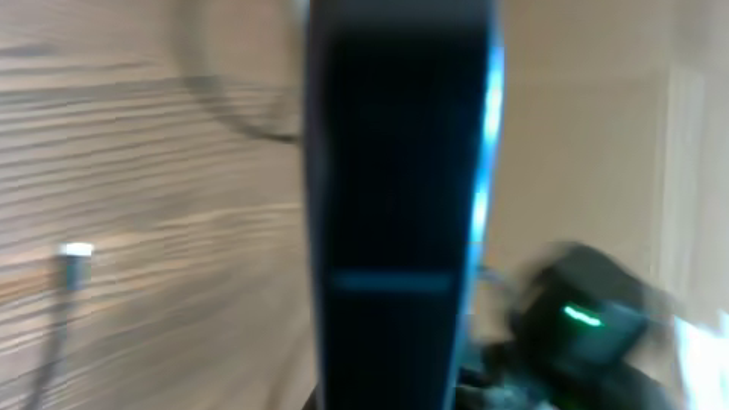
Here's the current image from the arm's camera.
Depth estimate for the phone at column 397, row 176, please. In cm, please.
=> 3.9 cm.
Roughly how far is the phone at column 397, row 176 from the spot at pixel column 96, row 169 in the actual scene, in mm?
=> 339 mm.
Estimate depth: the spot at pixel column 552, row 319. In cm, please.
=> 28.5 cm.
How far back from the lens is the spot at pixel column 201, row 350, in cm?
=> 41.5 cm.
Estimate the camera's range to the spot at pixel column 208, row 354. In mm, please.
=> 425 mm.
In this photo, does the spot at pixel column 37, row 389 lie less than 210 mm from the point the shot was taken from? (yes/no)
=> No.
